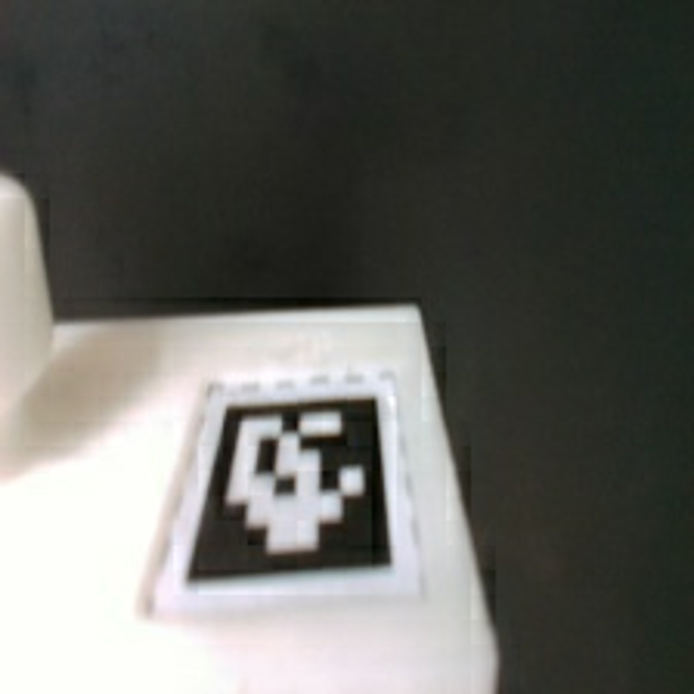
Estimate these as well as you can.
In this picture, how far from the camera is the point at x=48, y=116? The distance between the lens and the point at x=48, y=116 is 12.0 centimetres.
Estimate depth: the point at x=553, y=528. The point at x=553, y=528 lies at roughly 14.5 centimetres from the camera.
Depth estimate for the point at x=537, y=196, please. Seen from the camera, the point at x=537, y=196 lies at a depth of 12.3 centimetres.
